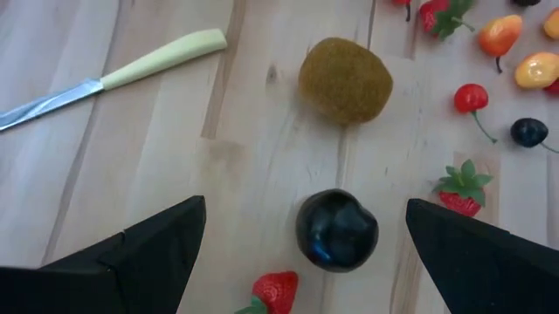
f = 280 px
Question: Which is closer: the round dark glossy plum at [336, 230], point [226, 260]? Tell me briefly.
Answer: The round dark glossy plum at [336, 230] is closest.

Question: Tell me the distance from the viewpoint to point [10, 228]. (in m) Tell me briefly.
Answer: Maybe 0.212 m.

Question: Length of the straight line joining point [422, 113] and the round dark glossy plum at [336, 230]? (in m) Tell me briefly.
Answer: Just about 0.144 m.

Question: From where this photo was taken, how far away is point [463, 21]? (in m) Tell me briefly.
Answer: Depth: 0.272 m.

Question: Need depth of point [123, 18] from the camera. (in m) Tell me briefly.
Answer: Depth: 0.248 m.

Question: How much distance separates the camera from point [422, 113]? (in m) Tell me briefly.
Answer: Maybe 0.252 m.

